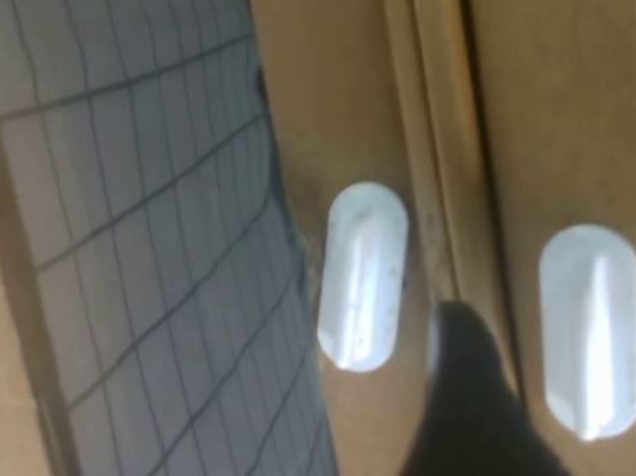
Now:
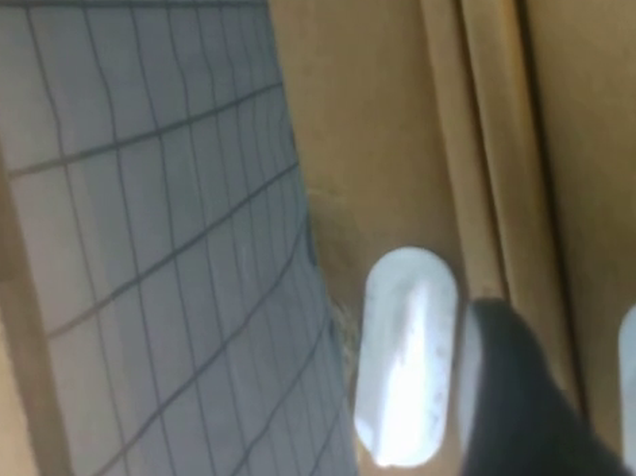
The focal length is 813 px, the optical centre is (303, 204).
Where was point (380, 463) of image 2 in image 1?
[340, 368]
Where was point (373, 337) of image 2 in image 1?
[335, 260]
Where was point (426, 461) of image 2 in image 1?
[379, 366]
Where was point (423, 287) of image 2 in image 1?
[379, 217]
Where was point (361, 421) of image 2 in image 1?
[323, 333]
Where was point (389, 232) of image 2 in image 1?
[349, 169]
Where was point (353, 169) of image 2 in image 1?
[318, 113]
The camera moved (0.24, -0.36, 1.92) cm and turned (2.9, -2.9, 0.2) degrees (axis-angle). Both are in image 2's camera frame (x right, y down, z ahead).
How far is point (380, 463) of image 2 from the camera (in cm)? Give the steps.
In image 1: (340, 368)
Lens distortion: small
Corrected for the turn = (340, 368) rotated by (-2.9, 2.9, -0.2) degrees = (383, 412)
Parallax in y = 412 − 463 = -51 px
Pixels from centre = 412 − 204 = 208 px
Depth = (focal length × move down − pixels from centre × move ahead) / parallax = (813 × (-0.36) − 208 × 1.92) / (-51) = (-292.68 − 399.36) / (-51) = -692.04 / (-51) = 13.6 cm
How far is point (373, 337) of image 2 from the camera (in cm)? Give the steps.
In image 1: (335, 260)
Lens distortion: small
Corrected for the turn = (335, 260) rotated by (-2.9, 2.9, -0.2) degrees = (377, 302)
Parallax in y = 302 − 337 = -35 px
Pixels from centre = 302 − 204 = 98 px
Depth = (focal length × move down − pixels from centre × move ahead) / parallax = (813 × (-0.36) − 98 × 1.92) / (-35) = (-292.68 − 188.16) / (-35) = -480.84 / (-35) = 13.7 cm
